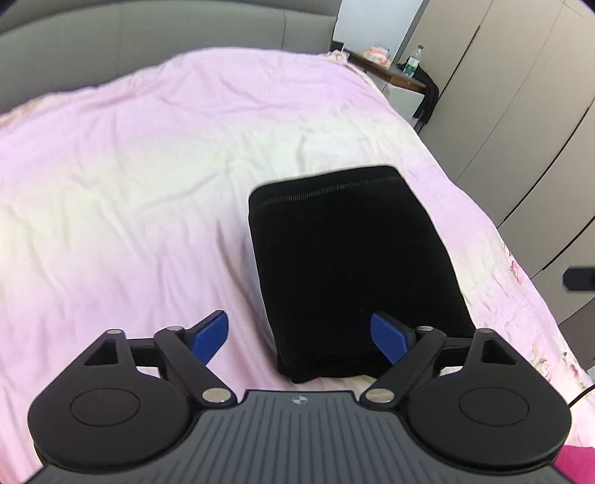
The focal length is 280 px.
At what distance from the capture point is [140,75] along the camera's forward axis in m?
0.512

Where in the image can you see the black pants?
(353, 268)

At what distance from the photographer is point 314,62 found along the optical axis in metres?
0.771

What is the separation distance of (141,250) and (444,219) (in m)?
0.559

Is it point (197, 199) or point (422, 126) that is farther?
point (422, 126)

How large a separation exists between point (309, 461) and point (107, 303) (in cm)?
28.2

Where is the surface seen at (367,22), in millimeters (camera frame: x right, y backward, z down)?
(445, -1334, -1456)

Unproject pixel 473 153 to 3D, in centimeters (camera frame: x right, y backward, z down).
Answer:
(135.5, -177.8, -73.4)

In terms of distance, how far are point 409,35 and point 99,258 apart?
239.5 cm

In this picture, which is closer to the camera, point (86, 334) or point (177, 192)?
point (86, 334)

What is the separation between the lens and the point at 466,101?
1.638m

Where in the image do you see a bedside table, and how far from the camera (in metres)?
(394,75), 1.406 metres

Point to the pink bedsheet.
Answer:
(130, 178)

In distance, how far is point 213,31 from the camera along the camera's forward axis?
2.342 feet

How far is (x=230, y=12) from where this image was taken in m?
0.701

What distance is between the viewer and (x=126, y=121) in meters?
0.415

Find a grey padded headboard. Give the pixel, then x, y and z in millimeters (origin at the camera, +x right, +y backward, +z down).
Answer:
(148, 33), at (-468, -579, -664)

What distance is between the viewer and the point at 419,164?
0.644 metres

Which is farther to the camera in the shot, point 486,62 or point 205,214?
point 486,62

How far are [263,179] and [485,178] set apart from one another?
206.0cm

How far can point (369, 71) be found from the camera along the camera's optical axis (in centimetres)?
144.5
